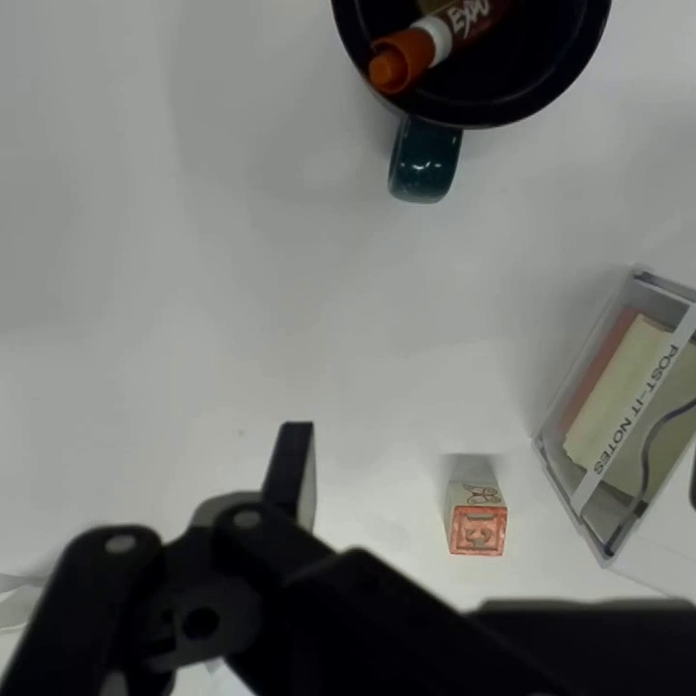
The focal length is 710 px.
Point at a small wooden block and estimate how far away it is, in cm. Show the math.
Position in the image: (477, 518)
Opposite edges: (476, 481), (476, 554)
Size in the image = 554 − 481 = 73 px
Physical size ≈ 4.0 cm
Depth = focal length × physical size ÷ size in the image = 710 × 4.0 ÷ 73 = 38.9 cm
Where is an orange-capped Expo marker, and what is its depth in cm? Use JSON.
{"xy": [420, 53], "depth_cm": 25.5}
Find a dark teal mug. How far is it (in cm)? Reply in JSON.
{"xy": [424, 164], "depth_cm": 29.0}
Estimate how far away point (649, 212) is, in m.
0.376
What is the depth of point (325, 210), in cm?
37.3
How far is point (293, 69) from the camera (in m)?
0.353
